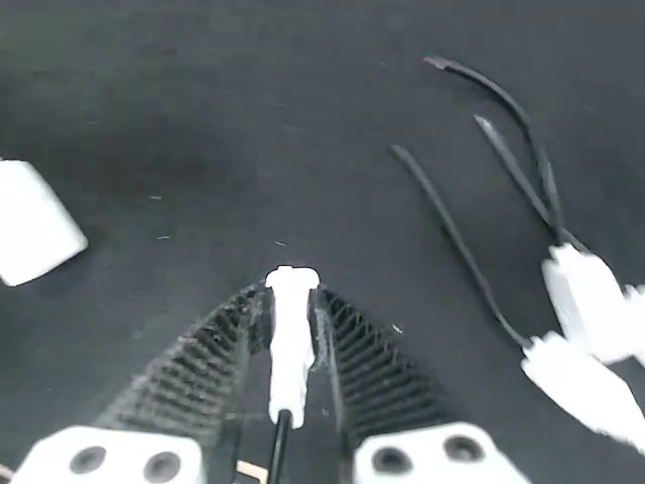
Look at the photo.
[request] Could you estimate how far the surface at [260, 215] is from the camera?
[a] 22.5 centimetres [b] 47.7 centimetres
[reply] a
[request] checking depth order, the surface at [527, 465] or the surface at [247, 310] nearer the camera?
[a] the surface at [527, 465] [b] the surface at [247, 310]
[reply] b
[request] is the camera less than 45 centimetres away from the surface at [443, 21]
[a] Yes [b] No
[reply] a
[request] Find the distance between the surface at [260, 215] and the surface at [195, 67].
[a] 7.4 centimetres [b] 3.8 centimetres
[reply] a
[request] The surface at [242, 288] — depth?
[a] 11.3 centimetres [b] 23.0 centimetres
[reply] b
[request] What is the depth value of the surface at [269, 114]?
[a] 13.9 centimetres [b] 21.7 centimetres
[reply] b
